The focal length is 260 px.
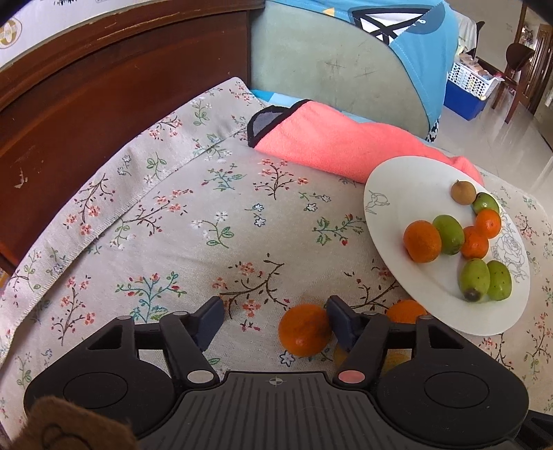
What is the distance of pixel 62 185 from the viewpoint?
177 mm

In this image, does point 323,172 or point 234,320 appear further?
point 323,172

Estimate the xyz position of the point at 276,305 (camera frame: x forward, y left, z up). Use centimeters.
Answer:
(16.8, 0.1, -4.4)

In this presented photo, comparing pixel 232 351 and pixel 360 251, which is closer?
pixel 232 351

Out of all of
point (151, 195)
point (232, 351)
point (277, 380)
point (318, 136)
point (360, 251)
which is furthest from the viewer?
point (318, 136)

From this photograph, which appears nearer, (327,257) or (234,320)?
(234,320)

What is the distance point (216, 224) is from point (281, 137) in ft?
0.362

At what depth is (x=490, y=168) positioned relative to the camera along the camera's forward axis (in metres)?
0.900

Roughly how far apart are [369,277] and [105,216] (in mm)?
228

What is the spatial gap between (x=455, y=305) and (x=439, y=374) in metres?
0.138

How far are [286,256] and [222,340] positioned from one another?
2.98 inches

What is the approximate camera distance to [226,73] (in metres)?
0.323

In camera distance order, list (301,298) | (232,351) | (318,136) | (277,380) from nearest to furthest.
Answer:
(277,380)
(232,351)
(301,298)
(318,136)

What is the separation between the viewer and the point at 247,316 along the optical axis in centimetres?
16.3

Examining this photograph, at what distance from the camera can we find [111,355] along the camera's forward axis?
6.4 centimetres

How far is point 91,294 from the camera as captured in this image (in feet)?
0.539

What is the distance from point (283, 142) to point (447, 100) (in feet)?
5.515

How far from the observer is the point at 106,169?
20.2cm

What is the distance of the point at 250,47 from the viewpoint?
1.129ft

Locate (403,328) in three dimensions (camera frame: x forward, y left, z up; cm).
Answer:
(9.1, -5.1, -3.6)

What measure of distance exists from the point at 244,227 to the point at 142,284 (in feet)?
0.299

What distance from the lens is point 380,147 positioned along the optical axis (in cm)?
25.3

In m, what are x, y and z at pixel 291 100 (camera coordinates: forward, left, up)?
(0.363, -0.022, 0.217)
